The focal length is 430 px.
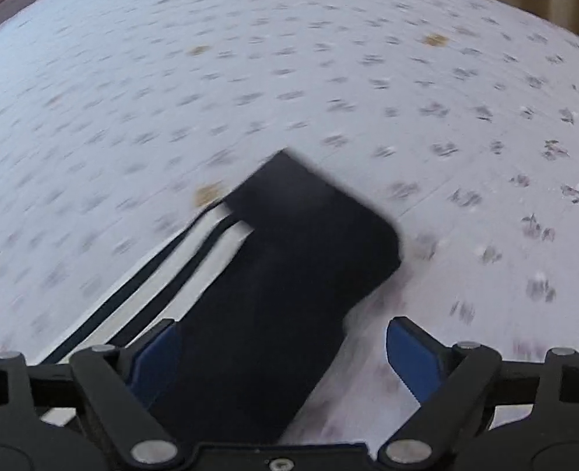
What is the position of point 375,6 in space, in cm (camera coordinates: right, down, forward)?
(8.4, -21.9, 36.9)

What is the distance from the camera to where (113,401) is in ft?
0.229

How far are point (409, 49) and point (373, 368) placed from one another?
25.2cm

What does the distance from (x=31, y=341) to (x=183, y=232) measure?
0.417 feet

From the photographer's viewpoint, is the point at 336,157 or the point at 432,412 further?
the point at 336,157

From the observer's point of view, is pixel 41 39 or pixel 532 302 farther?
pixel 41 39

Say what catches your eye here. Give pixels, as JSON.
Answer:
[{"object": "sleeve cuff", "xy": [313, 221]}]

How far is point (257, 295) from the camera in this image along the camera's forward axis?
21.5cm

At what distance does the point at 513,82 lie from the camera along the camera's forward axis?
0.889 feet

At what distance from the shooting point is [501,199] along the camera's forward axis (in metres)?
0.221

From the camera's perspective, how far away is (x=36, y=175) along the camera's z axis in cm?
34.3

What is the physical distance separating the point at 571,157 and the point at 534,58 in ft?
0.360

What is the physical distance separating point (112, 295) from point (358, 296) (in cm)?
14.6

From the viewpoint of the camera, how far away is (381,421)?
0.173 meters

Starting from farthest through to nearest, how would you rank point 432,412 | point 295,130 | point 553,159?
point 295,130
point 553,159
point 432,412

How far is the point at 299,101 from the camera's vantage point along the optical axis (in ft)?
1.008

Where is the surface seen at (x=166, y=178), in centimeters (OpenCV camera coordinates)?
(-8.6, -4.0, 29.3)

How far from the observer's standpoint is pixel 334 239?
0.219 meters
